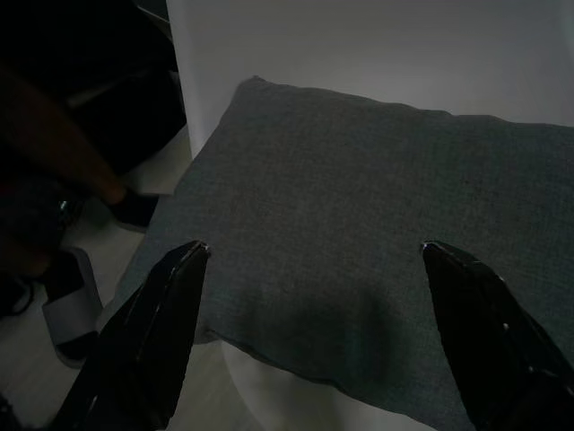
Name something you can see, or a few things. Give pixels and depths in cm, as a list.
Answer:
- pillow (360, 233): 23.8 cm

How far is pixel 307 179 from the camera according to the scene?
0.26 m

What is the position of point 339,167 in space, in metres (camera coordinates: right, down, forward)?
(0.036, -0.034, 0.261)

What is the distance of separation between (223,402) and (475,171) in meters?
0.60

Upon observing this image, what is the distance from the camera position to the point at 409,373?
22.4 centimetres

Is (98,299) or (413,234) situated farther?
(98,299)

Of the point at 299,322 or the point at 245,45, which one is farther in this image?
the point at 245,45

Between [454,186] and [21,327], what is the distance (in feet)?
3.23

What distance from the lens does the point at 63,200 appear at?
2.897 ft

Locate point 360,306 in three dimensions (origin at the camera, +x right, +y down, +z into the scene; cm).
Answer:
(4.4, 5.8, 23.0)

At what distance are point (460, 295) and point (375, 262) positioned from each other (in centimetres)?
14.3

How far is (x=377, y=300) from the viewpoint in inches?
8.97

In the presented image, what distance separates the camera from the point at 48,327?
80.2cm

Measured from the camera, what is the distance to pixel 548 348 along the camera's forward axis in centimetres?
6.8

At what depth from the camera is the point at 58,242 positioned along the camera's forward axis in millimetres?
874

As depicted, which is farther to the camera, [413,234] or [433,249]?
[413,234]

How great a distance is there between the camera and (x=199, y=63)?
0.38 m

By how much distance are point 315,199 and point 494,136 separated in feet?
0.44
